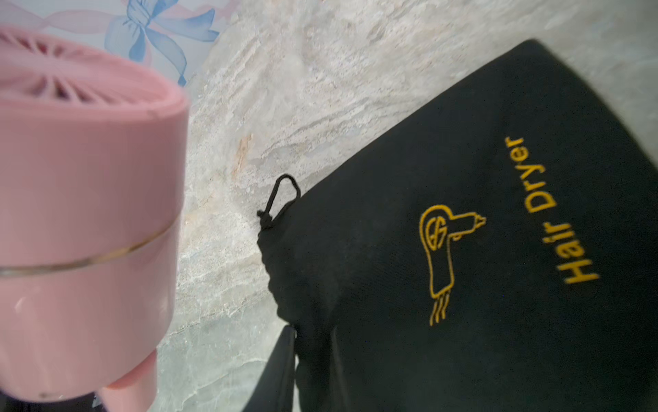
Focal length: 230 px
Q1. How far off are the gripper fingertips from the black drawstring pouch near (462, 268), in millimetres? A rough figure will do.
A1. 101

